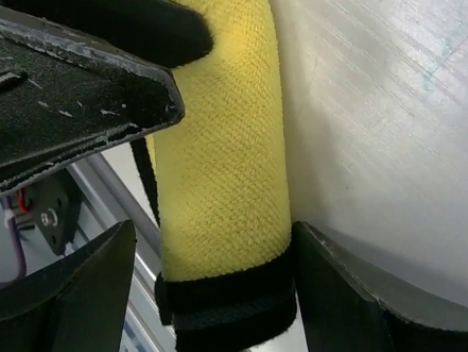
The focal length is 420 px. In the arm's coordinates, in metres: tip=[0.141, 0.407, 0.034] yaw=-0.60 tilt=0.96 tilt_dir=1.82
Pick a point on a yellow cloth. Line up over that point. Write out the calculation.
Yellow cloth: at (221, 163)
Going straight down, the gripper lands at: (212, 231)
Gap right in the picture ≈ 0.015 m
Gap up in the picture ≈ 0.030 m
Picture right, in the arm's axes = (cos(yaw), sin(yaw)) = (cos(-0.60), sin(-0.60)) = (0.825, -0.565)
Picture up, in the arm's axes = (-sin(yaw), cos(yaw)) = (0.565, 0.825)
Move = gap right × picture right + gap up × picture up = 0.015 × (0.825, -0.565) + 0.030 × (0.565, 0.825) = (0.029, 0.016) m
New position = tip + move = (0.141, 0.407) + (0.029, 0.016) = (0.170, 0.423) m
Distance to move = √(0.029² + 0.016²) = 0.033 m
Already lined up (within 0.02 m)? 0.033 ≥ 0.02, so no
